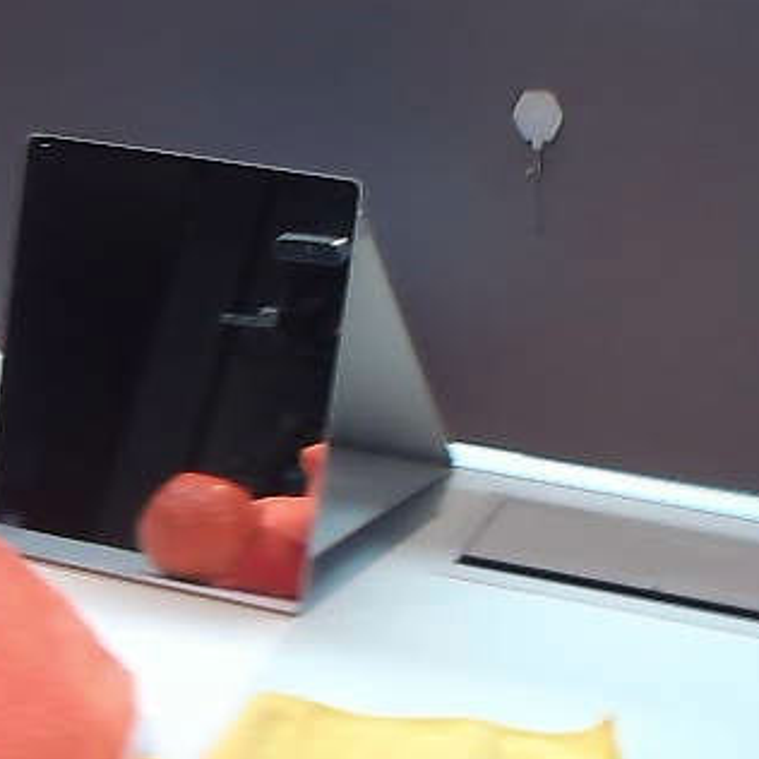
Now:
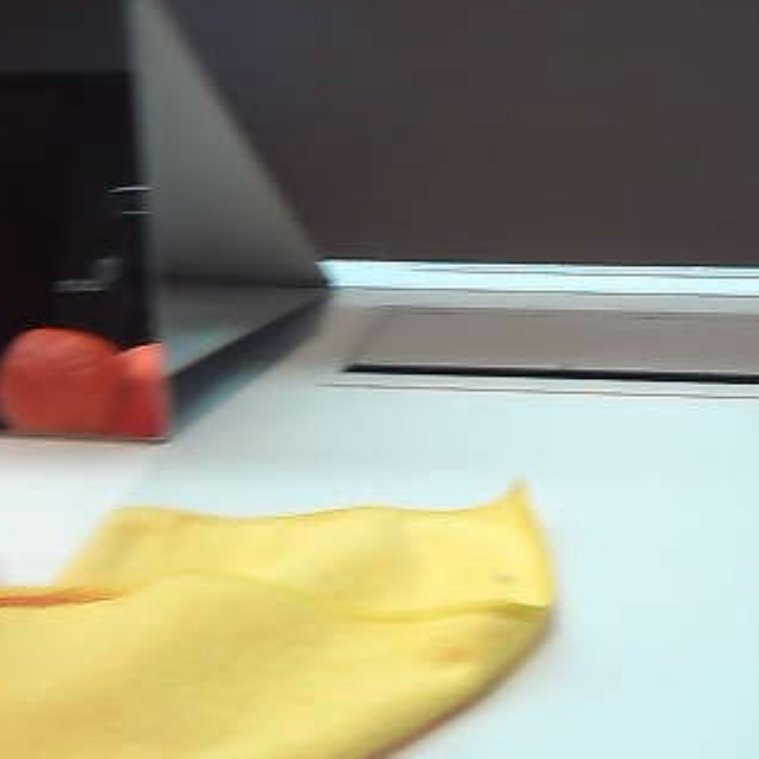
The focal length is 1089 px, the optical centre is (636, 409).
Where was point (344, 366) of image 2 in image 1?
[457, 555]
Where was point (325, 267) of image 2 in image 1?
[451, 449]
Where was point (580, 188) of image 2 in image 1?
[688, 415]
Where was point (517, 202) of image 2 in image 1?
[629, 419]
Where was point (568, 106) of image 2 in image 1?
[689, 345]
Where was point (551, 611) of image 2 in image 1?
out of view
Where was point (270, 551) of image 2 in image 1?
[384, 754]
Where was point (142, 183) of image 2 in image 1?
[321, 392]
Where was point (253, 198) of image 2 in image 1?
[402, 395]
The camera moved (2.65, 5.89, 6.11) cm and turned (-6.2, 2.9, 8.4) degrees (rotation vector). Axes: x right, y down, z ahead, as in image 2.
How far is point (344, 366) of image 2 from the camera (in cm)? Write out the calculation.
Same point in image 1: (457, 555)
Lens distortion: small
Corrected for the turn = (457, 555) rotated by (6.2, -2.9, -8.4) degrees = (417, 466)
Shift in y = 466 - 366 = 100 px
Pixels from centre = 466 - 409 = 57 px
Depth = (focal length · move down - pixels from centre · move ahead) / shift = (1089 · 5.89 - 57 · 6.11) / 100 = (6414.21 - 348.27) / 100 = 6065.94 / 100 = 60.7 cm
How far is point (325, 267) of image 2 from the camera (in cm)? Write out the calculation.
Same point in image 1: (451, 449)
Lens distortion: small
Corrected for the turn = (451, 449) rotated by (6.2, -2.9, -8.4) degrees = (393, 362)
Shift in y = 362 - 267 = 95 px
Pixels from centre = 362 - 409 = -47 px
Depth = (focal length · move down - pixels from centre · move ahead) / shift = (1089 · 5.89 - (-47) · 6.11) / 95 = (6414.21 - (-287.17)) / 95 = 6701.38 / 95 = 70.5 cm
